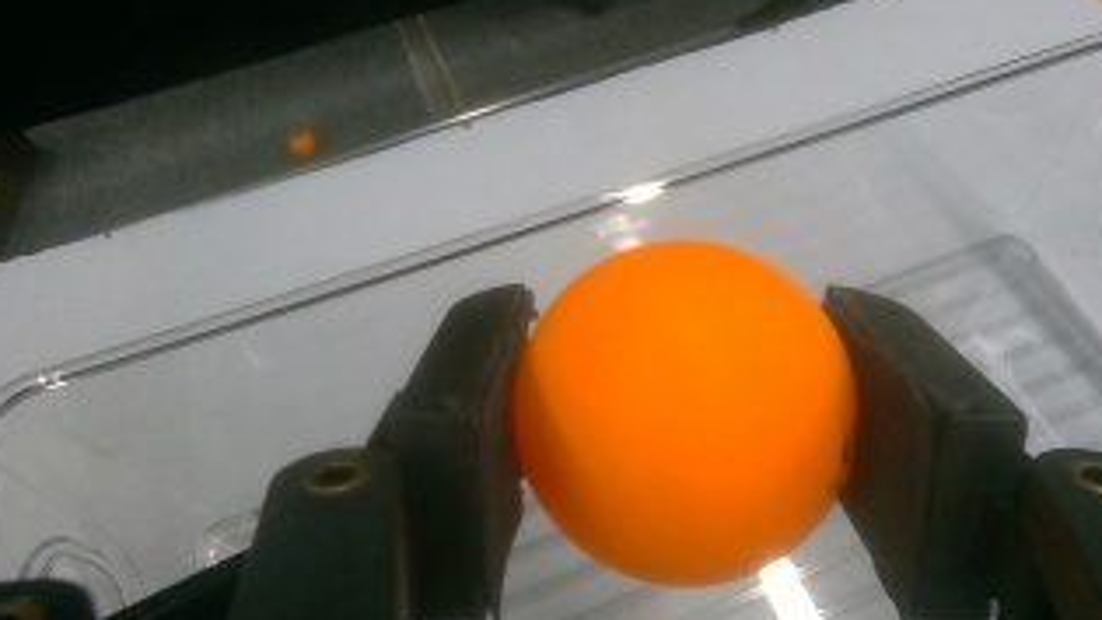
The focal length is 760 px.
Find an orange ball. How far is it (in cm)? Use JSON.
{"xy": [683, 411], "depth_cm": 7.7}
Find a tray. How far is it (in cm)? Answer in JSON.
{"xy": [1058, 197], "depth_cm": 21.1}
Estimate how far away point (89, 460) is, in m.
0.15
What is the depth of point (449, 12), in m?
1.40
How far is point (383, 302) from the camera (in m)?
0.15
